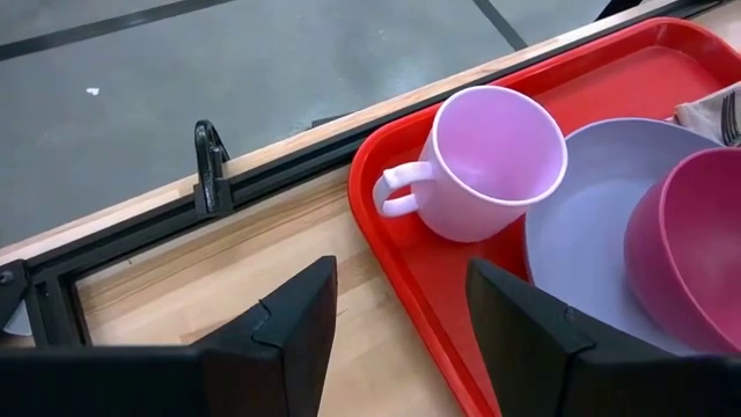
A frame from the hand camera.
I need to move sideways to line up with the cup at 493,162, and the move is 86 millimeters right.
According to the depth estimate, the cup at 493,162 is 301 millimeters from the camera.
